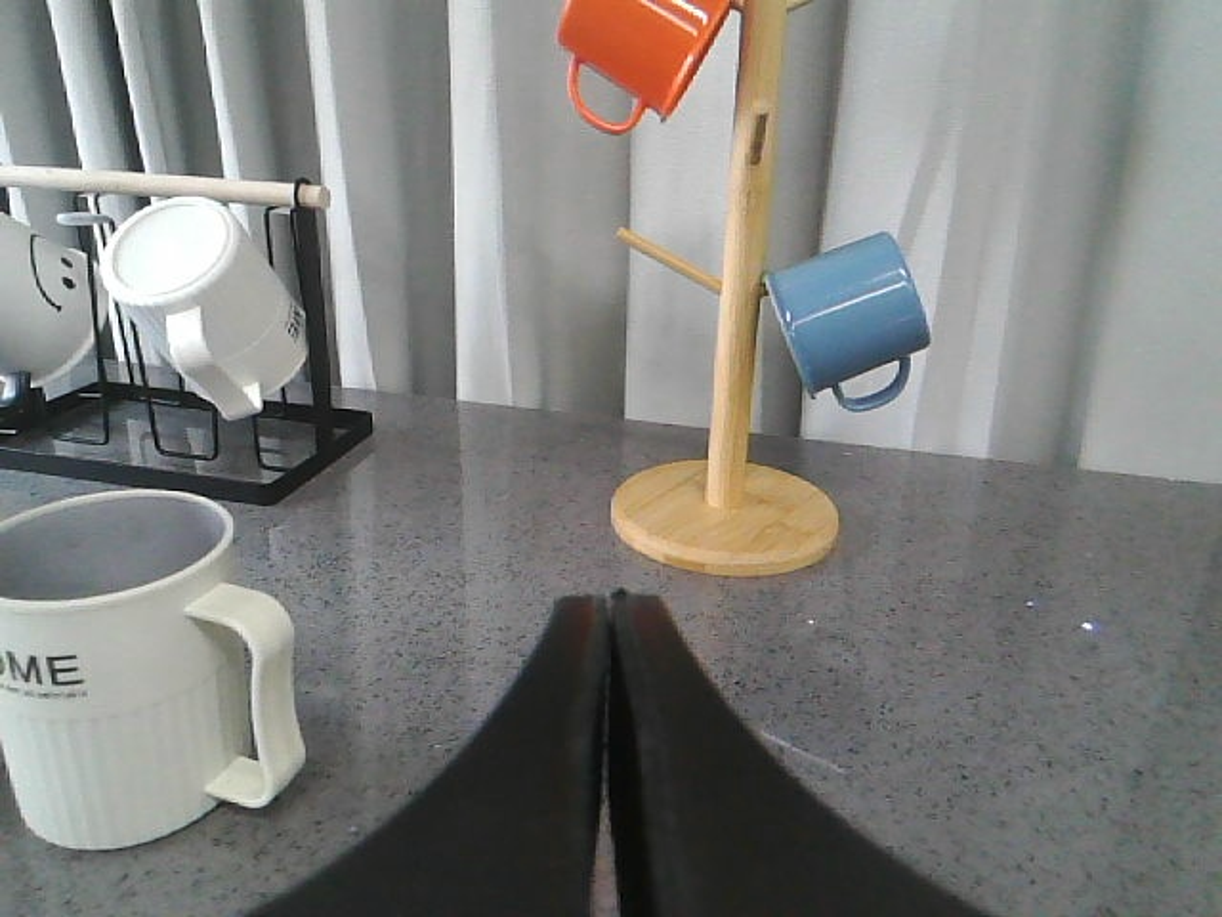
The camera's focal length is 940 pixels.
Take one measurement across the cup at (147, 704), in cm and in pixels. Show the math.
Actual span ≈ 12.1 cm
Edges: (130, 492), (159, 834)
Span in the image = √((159 − 130)² + (834 − 492)²) = 343 px
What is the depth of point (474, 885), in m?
0.061
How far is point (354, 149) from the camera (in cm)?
69.1
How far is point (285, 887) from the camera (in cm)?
30.8
